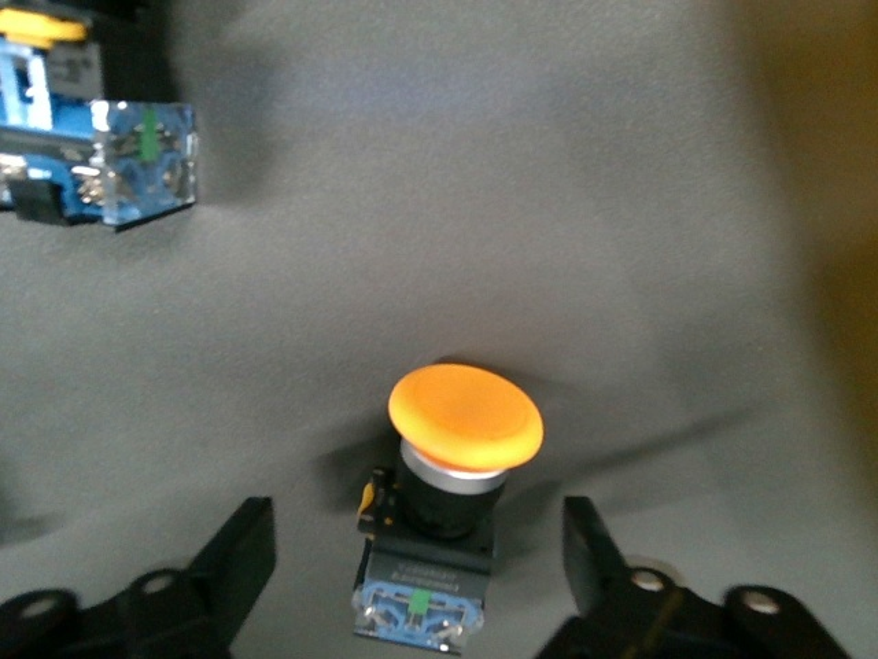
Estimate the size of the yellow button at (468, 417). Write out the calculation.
Real size ≈ 3.7 cm
Edges: (391, 417), (539, 417)
Size in the image = 539 − 391 = 148 px
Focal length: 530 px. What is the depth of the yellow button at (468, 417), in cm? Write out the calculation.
Distance from the camera = focal length × real size / size in the image = 530 × 3.7 / 148 = 13.2 cm
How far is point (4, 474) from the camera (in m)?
0.17
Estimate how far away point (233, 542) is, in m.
0.13
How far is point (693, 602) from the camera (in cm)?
10.5
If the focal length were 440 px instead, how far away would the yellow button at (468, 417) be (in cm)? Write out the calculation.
Distance from the camera = focal length × real size / size in the image = 440 × 3.7 / 148 = 11.0 cm
